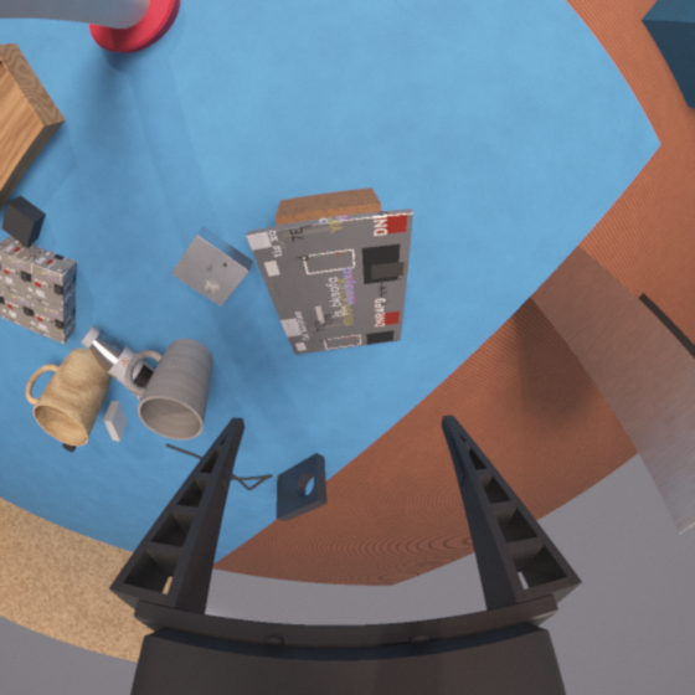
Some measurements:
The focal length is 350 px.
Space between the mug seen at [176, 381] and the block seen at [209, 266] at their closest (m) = 0.083
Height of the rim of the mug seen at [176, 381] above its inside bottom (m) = 0.104
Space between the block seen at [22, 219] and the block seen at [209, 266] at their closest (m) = 0.189
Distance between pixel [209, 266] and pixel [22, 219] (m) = 0.247
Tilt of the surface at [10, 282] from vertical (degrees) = 90
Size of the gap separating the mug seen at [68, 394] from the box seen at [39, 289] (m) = 0.034
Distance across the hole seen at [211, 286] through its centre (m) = 0.017
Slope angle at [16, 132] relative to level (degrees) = 0
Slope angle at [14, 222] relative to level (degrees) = 0
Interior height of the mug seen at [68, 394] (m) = 0.109
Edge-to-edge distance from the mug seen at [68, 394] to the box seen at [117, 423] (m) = 0.031
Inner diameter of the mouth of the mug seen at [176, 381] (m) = 0.075
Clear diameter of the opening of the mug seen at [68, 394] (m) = 0.087
